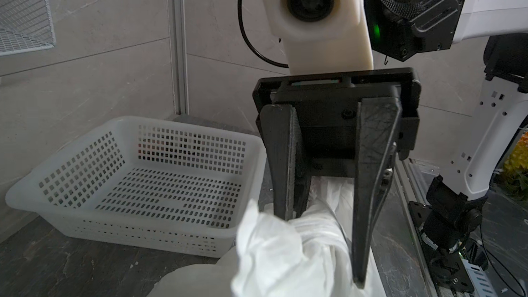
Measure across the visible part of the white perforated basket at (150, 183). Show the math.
Real size: about 25.6 cm
Opposite edges: (126, 244), (144, 118)
Size in pixels = sqrt((144 - 126)^2 + (244 - 118)^2) = 127 px
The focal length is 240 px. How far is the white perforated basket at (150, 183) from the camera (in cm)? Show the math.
Distance = focal length * real size / size in pixels = 240 * 25.6 / 127 = 48.4 cm
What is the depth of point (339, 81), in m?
0.142
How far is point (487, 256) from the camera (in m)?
0.498
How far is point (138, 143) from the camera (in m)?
0.550
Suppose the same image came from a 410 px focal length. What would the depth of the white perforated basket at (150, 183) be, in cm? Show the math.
Distance = focal length * real size / size in pixels = 410 * 25.6 / 127 = 82.6 cm
